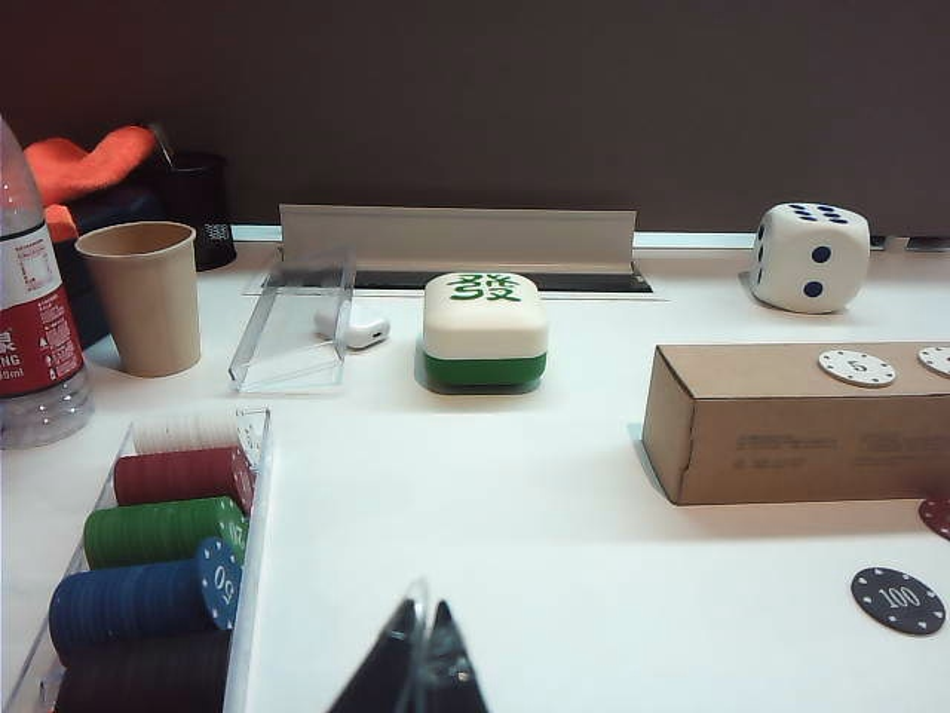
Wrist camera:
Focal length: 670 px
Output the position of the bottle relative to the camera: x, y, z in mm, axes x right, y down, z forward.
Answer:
(-254, 14, 388)
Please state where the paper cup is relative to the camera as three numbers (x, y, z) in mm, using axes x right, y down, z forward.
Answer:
(-222, -63, 434)
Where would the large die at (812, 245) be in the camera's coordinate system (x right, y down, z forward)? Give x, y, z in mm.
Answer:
(281, -97, 585)
